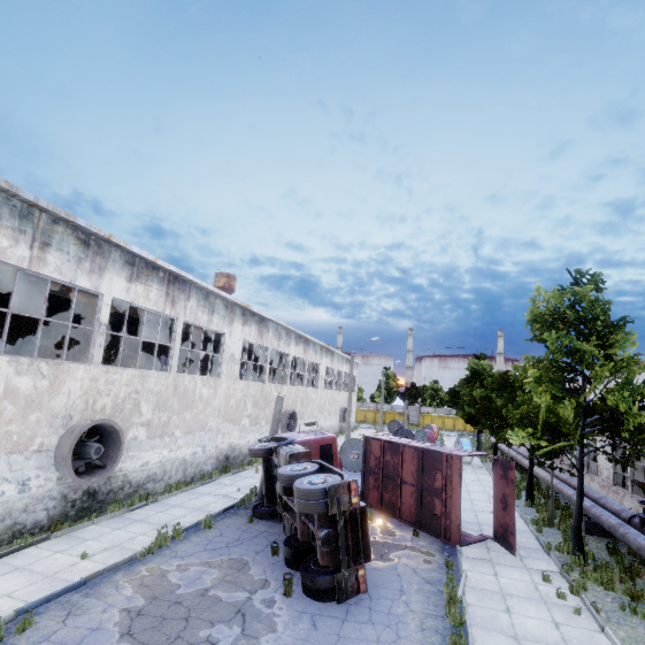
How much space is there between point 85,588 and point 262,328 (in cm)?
1824

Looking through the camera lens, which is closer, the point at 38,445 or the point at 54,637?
the point at 54,637

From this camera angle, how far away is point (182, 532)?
1218 centimetres

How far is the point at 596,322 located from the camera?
1302 cm

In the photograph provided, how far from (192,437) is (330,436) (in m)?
7.72

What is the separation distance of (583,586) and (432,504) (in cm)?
485

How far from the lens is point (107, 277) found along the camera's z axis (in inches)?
552

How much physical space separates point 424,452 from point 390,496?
9.14ft

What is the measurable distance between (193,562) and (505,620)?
819cm

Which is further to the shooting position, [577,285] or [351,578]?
[577,285]

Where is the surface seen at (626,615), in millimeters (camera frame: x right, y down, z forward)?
(7638, 7392, 8685)

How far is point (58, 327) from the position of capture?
91.7 ft

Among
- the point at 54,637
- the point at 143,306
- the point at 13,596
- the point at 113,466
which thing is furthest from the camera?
the point at 143,306

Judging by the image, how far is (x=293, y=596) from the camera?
28.8 ft

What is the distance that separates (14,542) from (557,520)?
20.5 meters

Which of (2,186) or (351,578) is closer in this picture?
(351,578)

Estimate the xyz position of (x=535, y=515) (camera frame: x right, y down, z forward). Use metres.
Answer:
(9.22, 8.40, 15.27)

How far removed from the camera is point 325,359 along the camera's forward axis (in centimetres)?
4014

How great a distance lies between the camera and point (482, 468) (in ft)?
92.8

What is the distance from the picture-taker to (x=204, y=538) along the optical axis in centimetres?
1190

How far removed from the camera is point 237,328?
2269 cm

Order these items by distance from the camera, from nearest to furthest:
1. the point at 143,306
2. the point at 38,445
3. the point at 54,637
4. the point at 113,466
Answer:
the point at 54,637 → the point at 38,445 → the point at 113,466 → the point at 143,306

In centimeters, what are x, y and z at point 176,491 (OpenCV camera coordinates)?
(-657, 769, 1650)
